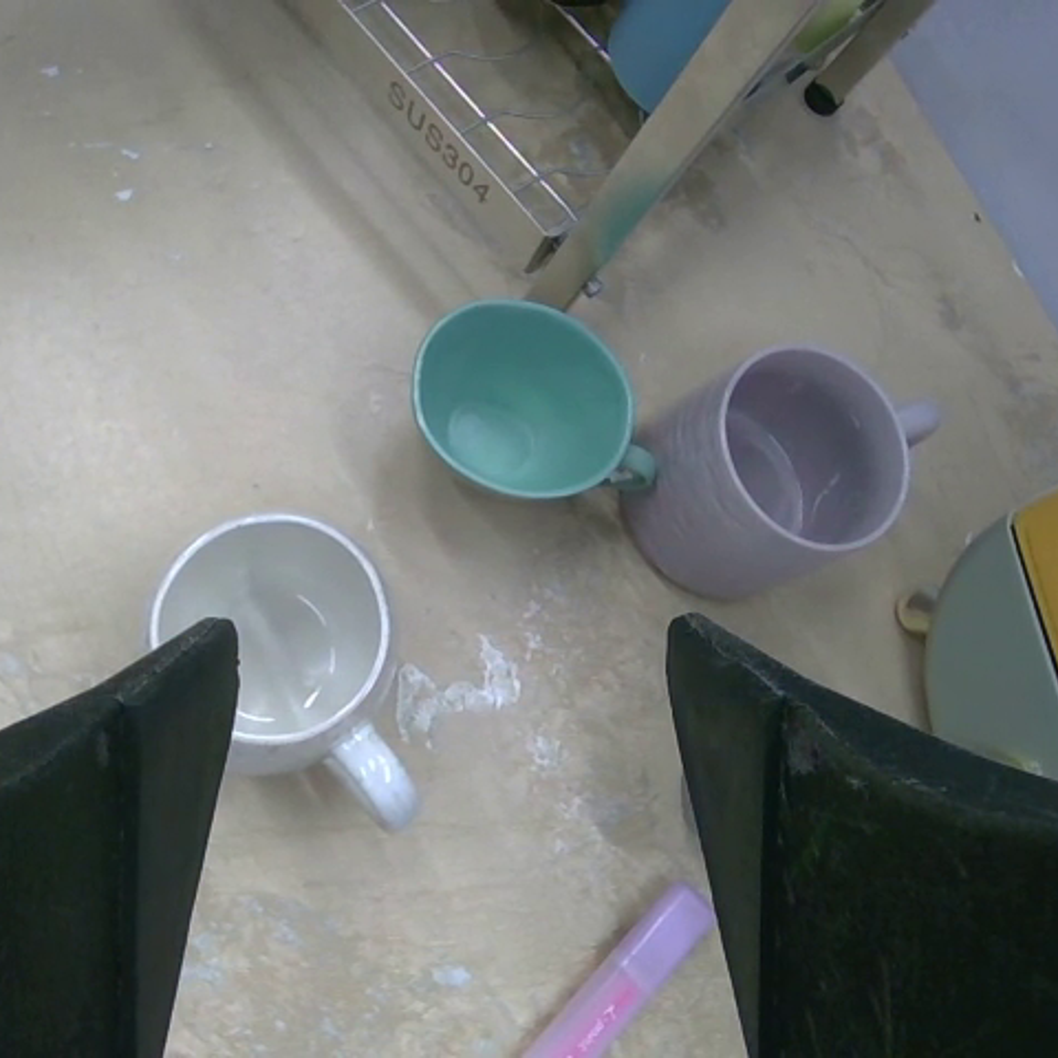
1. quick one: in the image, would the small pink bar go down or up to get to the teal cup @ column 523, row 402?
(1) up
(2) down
(1)
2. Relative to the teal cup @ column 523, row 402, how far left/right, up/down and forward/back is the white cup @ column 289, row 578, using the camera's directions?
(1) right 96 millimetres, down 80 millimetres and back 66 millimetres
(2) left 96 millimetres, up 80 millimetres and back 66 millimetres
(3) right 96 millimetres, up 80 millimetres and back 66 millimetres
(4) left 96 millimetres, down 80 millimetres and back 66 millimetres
(4)
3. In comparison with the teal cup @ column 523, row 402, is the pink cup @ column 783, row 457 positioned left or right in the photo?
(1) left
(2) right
(2)
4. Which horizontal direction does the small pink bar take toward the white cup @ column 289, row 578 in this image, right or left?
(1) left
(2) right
(1)
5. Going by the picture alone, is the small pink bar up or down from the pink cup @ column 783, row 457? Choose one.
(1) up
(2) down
(2)
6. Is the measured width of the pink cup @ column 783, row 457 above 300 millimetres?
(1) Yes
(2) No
(2)
